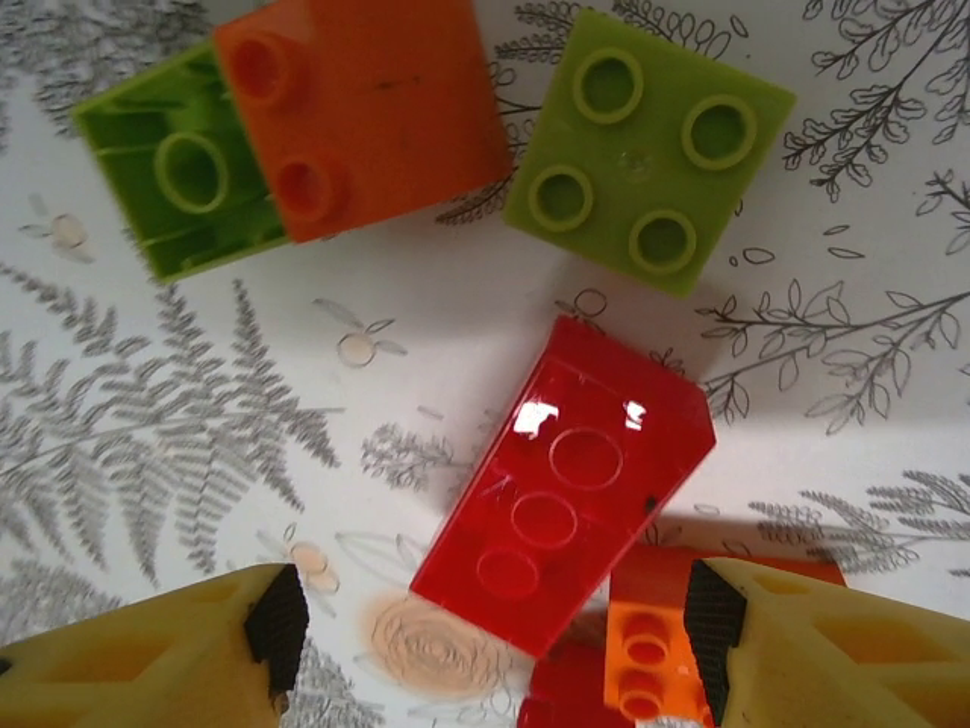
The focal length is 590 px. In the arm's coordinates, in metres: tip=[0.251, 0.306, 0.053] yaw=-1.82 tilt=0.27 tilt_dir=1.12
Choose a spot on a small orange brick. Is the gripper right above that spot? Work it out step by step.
Small orange brick: pixel (650, 668)
Where the gripper would land: (521, 518)
Gap right in the image ≈ 0.027 m
Gap up in the image ≈ -0.034 m
Image right, in the arm's axes = (cos(yaw), sin(yaw)) = (cos(-1.82), sin(-1.82)) = (-0.247, -0.969)
Image up, in the arm's axes = (-sin(yaw), cos(yaw)) = (0.969, -0.247)
Move = gap right × image right + gap up × image up = 0.027 × (-0.247, -0.969) + (-0.034) × (0.969, -0.247) = (-0.040, -0.018) m
New position = tip + move = (0.251, 0.306) + (-0.040, -0.018) = (0.211, 0.288) m
Length of the move = √((-0.040)² + (-0.018)²) = 0.044 m
Lined up (within 0.02 m)? 0.044 ≥ 0.02, so no
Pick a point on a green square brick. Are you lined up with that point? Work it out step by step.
Green square brick: pixel (650, 149)
Where the gripper would land: (521, 518)
Gap right in the image ≈ 0.019 m
Gap up in the image ≈ 0.064 m
Image right, in the arm's axes = (cos(yaw), sin(yaw)) = (cos(-1.82), sin(-1.82)) = (-0.247, -0.969)
Image up, in the arm's axes = (-sin(yaw), cos(yaw)) = (0.969, -0.247)
Move = gap right × image right + gap up × image up = 0.019 × (-0.247, -0.969) + 0.064 × (0.969, -0.247) = (0.057, -0.034) m
New position = tip + move = (0.251, 0.306) + (0.057, -0.034) = (0.308, 0.272) m
Length of the move = √(0.057² + (-0.034)²) = 0.066 m
Lined up (within 0.02 m)? 0.066 ≥ 0.02, so no
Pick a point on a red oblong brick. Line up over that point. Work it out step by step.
Red oblong brick: pixel (564, 483)
Where the gripper would land: (521, 518)
Gap right in the image ≈ 0.008 m
Gap up in the image ≈ 0.008 m
Image right, in the arm's axes = (cos(yaw), sin(yaw)) = (cos(-1.82), sin(-1.82)) = (-0.247, -0.969)
Image up, in the arm's axes = (-sin(yaw), cos(yaw)) = (0.969, -0.247)
Move = gap right × image right + gap up × image up = 0.008 × (-0.247, -0.969) + 0.008 × (0.969, -0.247) = (0.006, -0.010) m
New position = tip + move = (0.251, 0.306) + (0.006, -0.010) = (0.257, 0.296) m
Length of the move = √(0.006² + (-0.010)²) = 0.012 m
Lined up before moving (within 0.02 m)? 0.012 < 0.02, so yes
